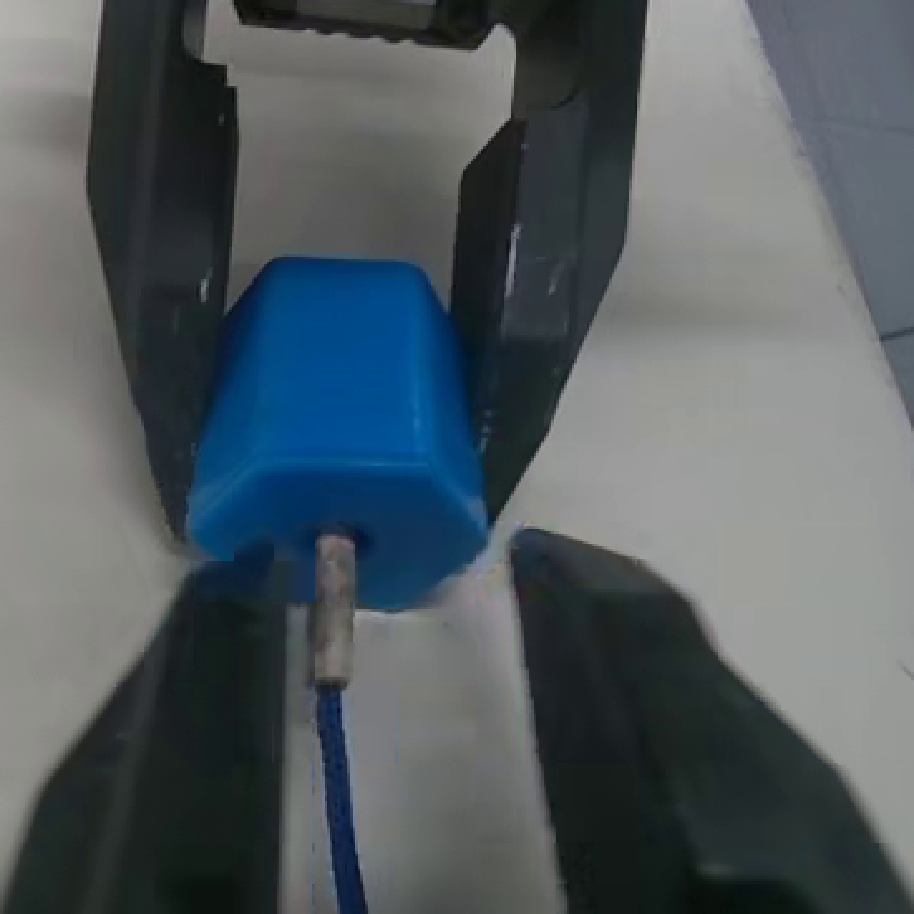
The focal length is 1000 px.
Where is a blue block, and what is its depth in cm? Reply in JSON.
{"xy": [341, 429], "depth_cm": 10.0}
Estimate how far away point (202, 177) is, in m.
0.110
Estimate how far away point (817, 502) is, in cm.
14.0
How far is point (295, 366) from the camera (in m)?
0.105
